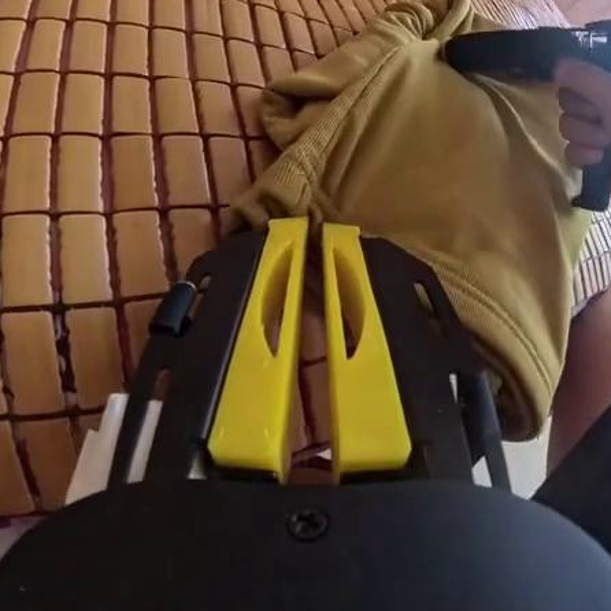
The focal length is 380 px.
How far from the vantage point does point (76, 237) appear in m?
0.170

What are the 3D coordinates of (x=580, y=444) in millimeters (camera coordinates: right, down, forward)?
(300, 171, 360)

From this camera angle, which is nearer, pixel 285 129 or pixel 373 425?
pixel 373 425

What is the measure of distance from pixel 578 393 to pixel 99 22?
60.2cm

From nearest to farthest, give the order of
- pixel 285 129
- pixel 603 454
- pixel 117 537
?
pixel 117 537, pixel 285 129, pixel 603 454

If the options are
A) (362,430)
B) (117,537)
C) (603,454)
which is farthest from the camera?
(603,454)

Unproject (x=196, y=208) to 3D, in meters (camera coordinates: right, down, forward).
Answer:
(-0.061, -0.051, 0.204)

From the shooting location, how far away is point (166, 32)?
0.213m

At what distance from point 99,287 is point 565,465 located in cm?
47.0

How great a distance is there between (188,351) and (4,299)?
0.133m

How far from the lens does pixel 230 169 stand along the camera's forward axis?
0.714ft

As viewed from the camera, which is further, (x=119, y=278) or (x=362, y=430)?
(x=119, y=278)

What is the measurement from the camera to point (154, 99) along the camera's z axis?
202 mm

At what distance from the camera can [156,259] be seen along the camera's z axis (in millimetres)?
189

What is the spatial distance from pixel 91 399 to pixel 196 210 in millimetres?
111

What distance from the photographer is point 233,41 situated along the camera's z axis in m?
0.238

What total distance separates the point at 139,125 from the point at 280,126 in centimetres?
8.6

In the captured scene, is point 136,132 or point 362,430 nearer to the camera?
point 362,430

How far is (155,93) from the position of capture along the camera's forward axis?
20.2cm

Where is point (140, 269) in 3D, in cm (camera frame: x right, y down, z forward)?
(-8.3, -1.6, 18.4)

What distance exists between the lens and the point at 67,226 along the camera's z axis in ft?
0.554

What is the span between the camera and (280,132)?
0.218 meters

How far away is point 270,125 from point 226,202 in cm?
5.9
